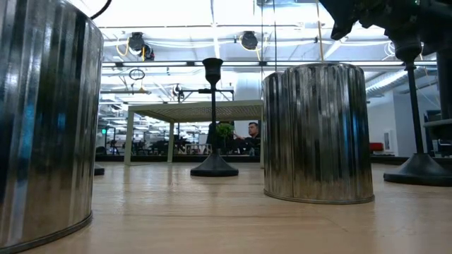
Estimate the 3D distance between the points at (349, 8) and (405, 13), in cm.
7.9
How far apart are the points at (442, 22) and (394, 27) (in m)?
0.059
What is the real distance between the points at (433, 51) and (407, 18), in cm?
7.2
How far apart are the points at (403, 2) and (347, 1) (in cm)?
7.9
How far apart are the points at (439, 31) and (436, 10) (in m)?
0.031
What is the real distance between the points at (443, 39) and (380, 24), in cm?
8.9
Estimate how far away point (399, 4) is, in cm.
33.6
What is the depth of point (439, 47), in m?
0.347
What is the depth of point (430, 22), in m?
0.341
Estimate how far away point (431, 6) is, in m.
0.336
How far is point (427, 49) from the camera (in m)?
0.367
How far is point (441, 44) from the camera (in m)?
0.345
